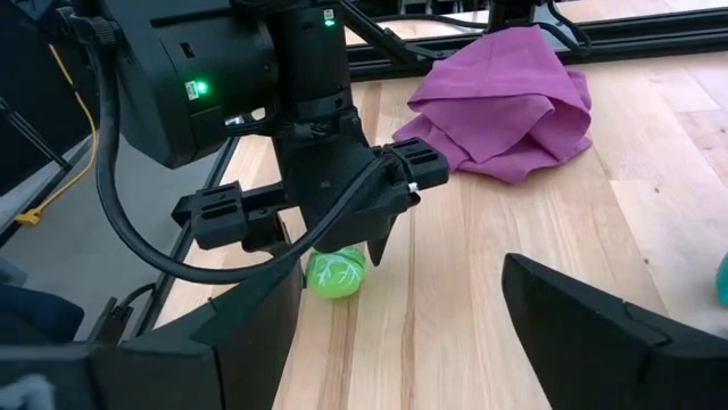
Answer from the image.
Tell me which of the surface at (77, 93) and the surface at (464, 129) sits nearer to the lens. The surface at (464, 129), by the look of it.
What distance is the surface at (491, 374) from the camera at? Somewhere near 0.262 meters.
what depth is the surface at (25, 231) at 1.677 meters from the camera.
